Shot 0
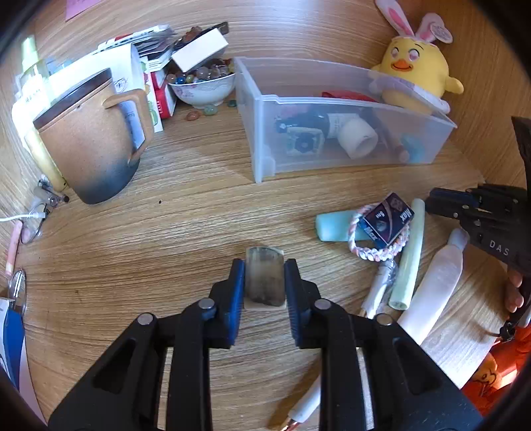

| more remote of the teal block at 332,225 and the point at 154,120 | The point at 154,120 |
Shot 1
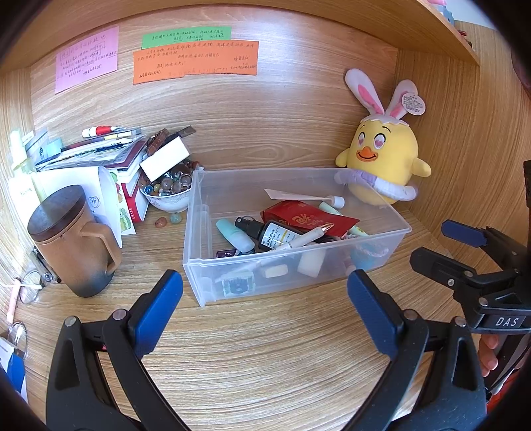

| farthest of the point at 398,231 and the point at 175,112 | The point at 175,112 |
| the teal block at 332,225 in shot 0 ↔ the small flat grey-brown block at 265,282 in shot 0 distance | 0.062m |
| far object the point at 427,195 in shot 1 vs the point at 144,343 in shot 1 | The point at 427,195 in shot 1 |
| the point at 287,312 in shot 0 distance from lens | 0.114m |
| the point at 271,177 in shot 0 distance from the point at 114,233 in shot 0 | 0.151m |
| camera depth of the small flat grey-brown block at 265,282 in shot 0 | 0.114m |
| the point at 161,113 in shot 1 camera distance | 0.282m |
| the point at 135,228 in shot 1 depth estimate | 0.280m |
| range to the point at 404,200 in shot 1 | 0.287m |
